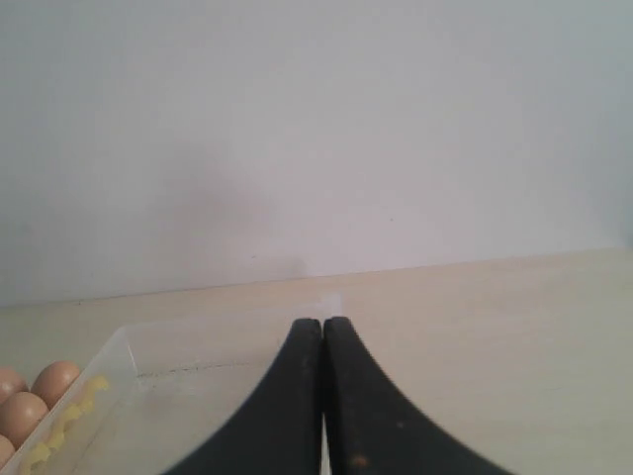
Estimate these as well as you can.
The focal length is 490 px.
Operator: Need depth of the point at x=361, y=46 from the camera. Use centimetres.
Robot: 59.7
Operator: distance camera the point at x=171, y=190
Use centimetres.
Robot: 67.8
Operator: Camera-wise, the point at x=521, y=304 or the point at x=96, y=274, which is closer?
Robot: point at x=521, y=304
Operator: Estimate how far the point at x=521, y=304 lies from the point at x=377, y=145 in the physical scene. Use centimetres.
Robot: 26.6
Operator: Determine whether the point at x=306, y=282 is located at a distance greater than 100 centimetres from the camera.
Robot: No.
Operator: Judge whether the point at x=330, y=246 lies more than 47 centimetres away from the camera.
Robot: Yes.
